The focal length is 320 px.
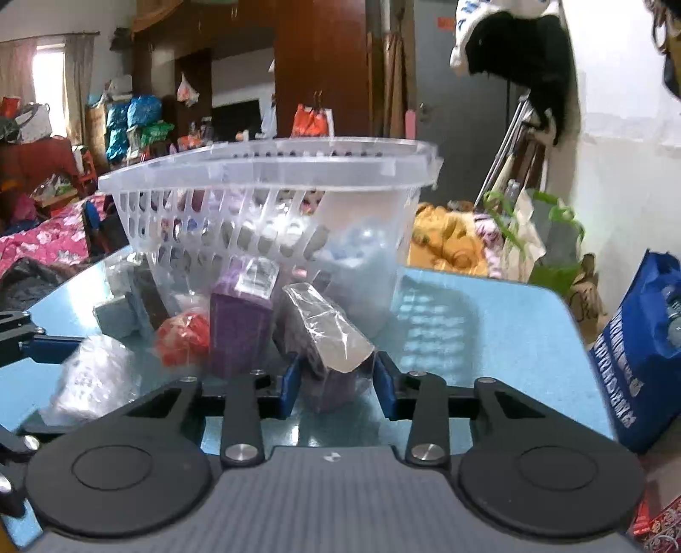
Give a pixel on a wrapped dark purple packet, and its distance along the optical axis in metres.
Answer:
(328, 340), 0.129 metres

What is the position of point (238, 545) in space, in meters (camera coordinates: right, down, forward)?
(-0.015, 0.041, 0.035)

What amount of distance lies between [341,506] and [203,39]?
3.35 m

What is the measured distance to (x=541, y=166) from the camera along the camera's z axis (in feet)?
3.94

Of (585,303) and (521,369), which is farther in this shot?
(585,303)

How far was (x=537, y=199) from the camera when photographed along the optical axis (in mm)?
703

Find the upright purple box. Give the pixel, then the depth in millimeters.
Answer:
[238, 323], 168 millimeters

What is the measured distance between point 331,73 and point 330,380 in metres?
2.52

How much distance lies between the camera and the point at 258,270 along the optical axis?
0.18 meters

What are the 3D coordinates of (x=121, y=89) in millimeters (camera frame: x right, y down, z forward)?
(-2401, -2171, 2429)

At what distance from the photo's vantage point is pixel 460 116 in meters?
2.17

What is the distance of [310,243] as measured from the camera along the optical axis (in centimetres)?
17.8

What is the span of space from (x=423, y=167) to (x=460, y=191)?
2589 mm

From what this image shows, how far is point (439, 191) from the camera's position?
2497 mm

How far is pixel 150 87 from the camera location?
2491mm

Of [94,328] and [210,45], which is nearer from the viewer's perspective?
[94,328]

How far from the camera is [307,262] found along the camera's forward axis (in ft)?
0.61

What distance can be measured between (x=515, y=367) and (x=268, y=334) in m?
0.16

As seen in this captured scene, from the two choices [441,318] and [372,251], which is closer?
[372,251]
